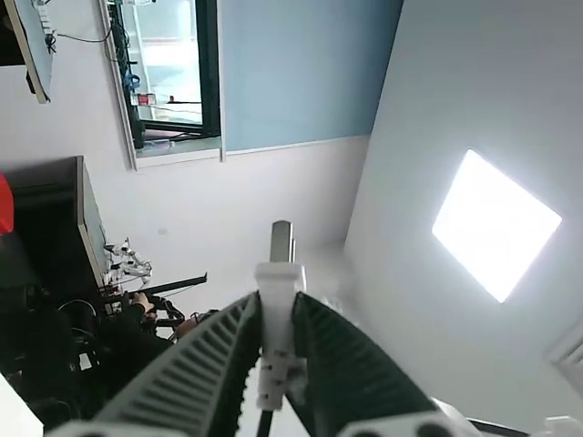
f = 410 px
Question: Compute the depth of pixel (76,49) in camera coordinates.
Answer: 160.9 centimetres

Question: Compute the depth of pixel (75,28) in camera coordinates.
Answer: 155.8 centimetres

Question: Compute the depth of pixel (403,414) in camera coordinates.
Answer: 7.9 centimetres

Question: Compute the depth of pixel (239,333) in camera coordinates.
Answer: 10.5 centimetres

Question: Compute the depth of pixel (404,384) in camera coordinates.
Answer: 8.6 centimetres

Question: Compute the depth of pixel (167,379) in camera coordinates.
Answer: 9.0 centimetres

